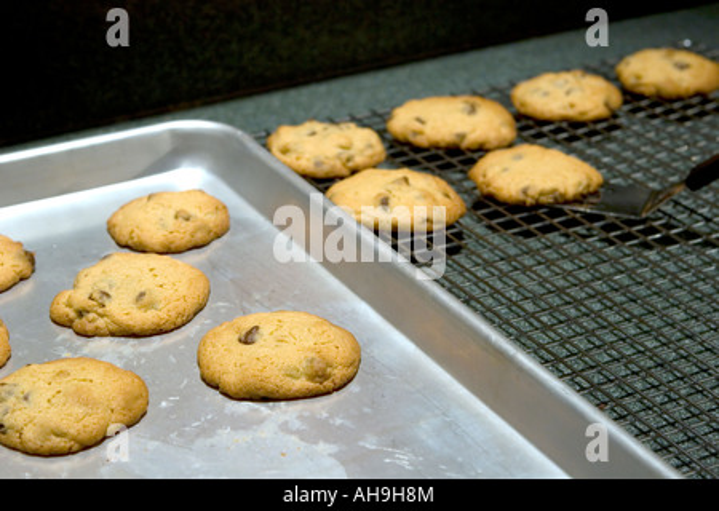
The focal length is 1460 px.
How far away does the cookie on baking sheet at pixel (278, 356) sit from the point where this was shot? Round it. Answer: Around 24 in
How much length does the cookie on baking sheet at pixel (278, 356) have? Round it. Answer: Around 3 in
